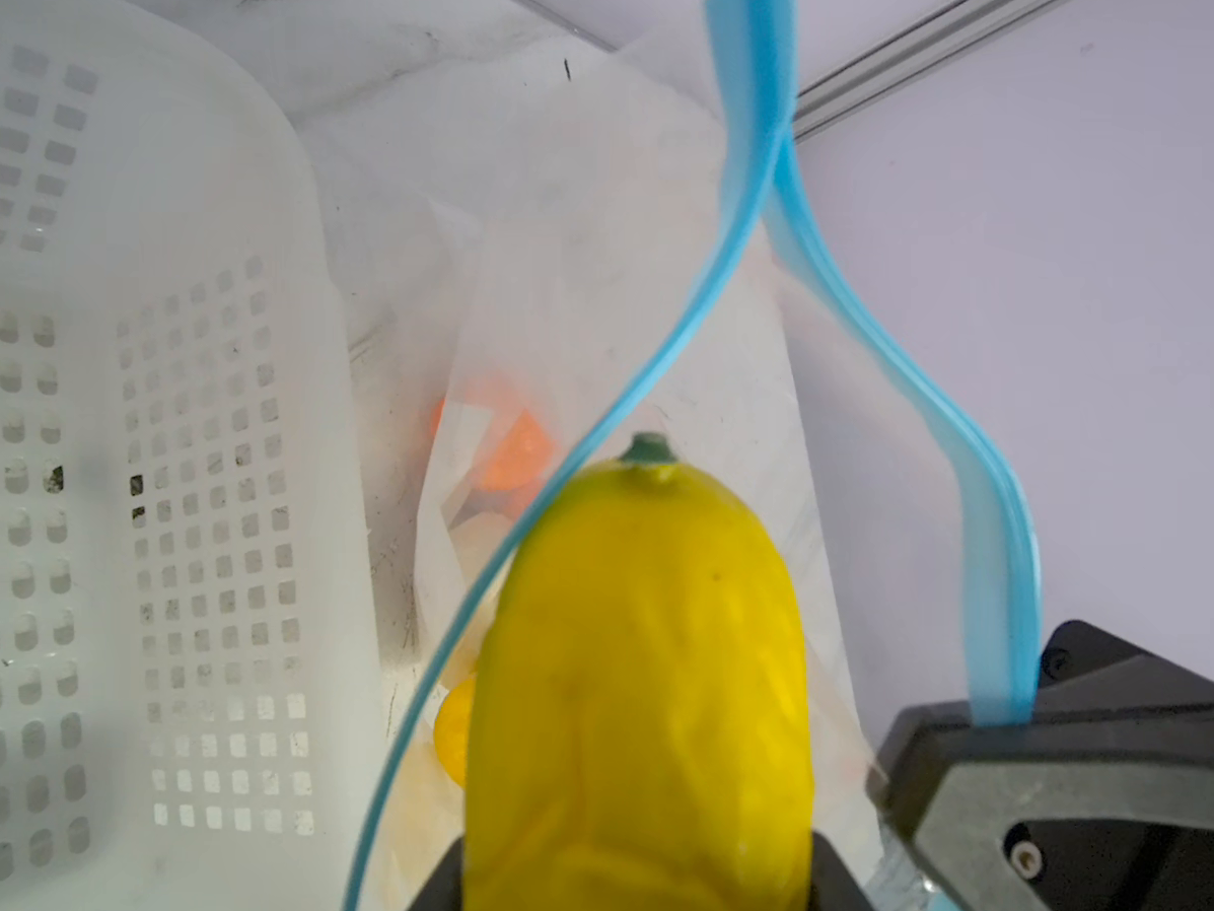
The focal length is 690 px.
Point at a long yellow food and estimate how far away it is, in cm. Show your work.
Location: (639, 677)
Endpoints: (458, 783), (811, 763)
Span in pixels = √((811 - 458)² + (783 - 763)²) = 354 px
Physical span ≈ 3.9 cm
Depth = focal length × physical span / span in pixels = 690 × 3.9 / 354 = 7.6 cm
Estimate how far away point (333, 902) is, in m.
0.192
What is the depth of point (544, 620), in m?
0.074
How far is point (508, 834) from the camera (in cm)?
7.1
